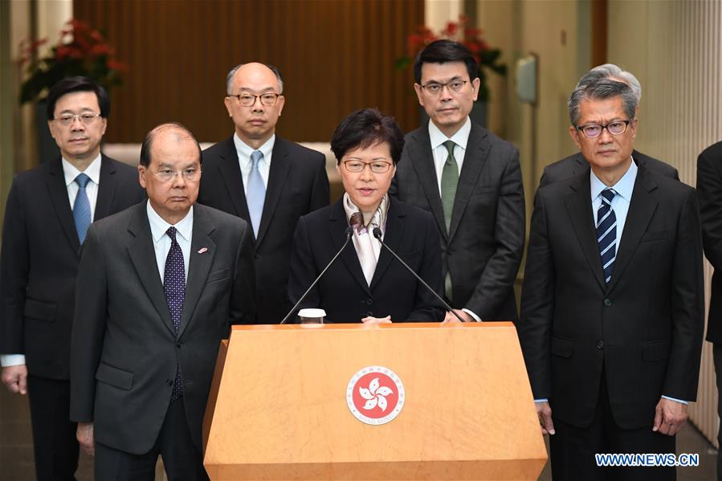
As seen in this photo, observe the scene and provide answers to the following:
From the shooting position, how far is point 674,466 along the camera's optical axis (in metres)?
5.87

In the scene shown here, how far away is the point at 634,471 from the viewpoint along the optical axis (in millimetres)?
5802

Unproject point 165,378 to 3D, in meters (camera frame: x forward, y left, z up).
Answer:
(5.81, 0.59, -0.42)

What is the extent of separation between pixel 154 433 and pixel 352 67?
23.3m

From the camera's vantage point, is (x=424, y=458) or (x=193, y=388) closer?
(x=424, y=458)

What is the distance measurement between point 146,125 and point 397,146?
23349mm

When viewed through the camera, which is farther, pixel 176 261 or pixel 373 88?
pixel 373 88

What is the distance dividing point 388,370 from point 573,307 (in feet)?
4.41

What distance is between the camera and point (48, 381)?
23.9 feet

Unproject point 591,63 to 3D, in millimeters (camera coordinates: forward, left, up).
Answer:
(13592, -1632, 1251)

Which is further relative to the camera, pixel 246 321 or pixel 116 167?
pixel 116 167

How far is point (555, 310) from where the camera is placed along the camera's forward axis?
6.09 meters

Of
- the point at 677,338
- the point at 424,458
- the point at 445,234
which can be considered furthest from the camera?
the point at 445,234

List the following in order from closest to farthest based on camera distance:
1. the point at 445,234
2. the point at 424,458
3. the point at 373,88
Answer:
1. the point at 424,458
2. the point at 445,234
3. the point at 373,88

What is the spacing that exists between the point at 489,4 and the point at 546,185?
13554 millimetres

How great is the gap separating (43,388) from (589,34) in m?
7.34

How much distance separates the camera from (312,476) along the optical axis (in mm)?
4623

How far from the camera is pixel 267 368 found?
4.74m

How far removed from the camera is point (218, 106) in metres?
29.0

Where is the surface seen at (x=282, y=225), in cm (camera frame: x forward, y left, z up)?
(742, 30, 6)

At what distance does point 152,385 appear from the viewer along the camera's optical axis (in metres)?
5.80

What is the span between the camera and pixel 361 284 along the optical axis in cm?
608

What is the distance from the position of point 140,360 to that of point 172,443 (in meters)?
0.31
